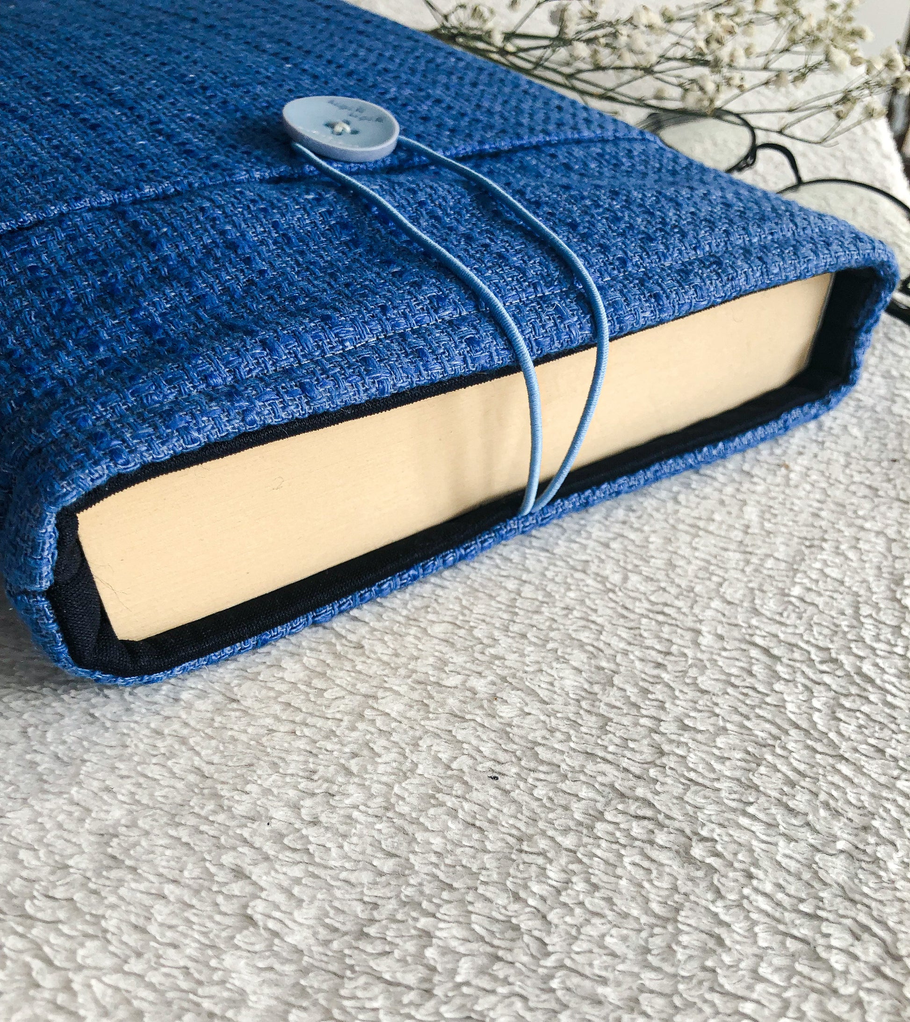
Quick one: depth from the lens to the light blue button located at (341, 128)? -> 0.312 meters
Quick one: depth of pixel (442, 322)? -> 0.270 meters
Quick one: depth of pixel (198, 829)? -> 0.249 meters
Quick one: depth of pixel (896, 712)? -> 0.270 meters
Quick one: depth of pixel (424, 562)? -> 0.288 meters
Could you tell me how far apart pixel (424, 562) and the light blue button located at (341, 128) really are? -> 0.089 meters
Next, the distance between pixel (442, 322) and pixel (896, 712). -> 0.101 meters
